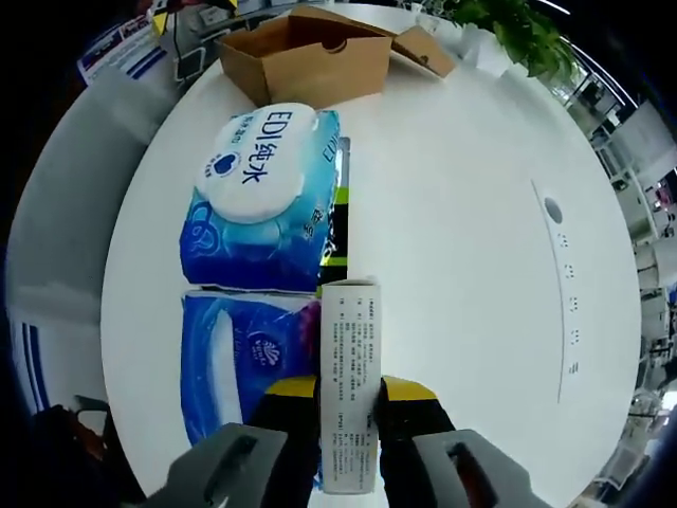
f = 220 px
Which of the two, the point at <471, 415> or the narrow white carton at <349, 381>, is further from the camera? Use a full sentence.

Depth comparison of the point at <471, 415> and the narrow white carton at <349, 381>: the farther is the point at <471, 415>.

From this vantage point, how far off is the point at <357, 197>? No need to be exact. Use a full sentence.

The camera's distance to the point at <357, 197> comes out to 18 cm.

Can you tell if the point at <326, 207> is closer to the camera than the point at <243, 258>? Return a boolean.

False

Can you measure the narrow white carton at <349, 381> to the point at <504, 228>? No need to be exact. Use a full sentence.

A string stretched from the narrow white carton at <349, 381> to the point at <504, 228> would measure 21 cm.

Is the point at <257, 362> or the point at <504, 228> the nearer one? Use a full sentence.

Comparing the point at <257, 362> and the point at <504, 228>, the smaller distance from the camera belongs to the point at <257, 362>.

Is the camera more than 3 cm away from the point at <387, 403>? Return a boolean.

True

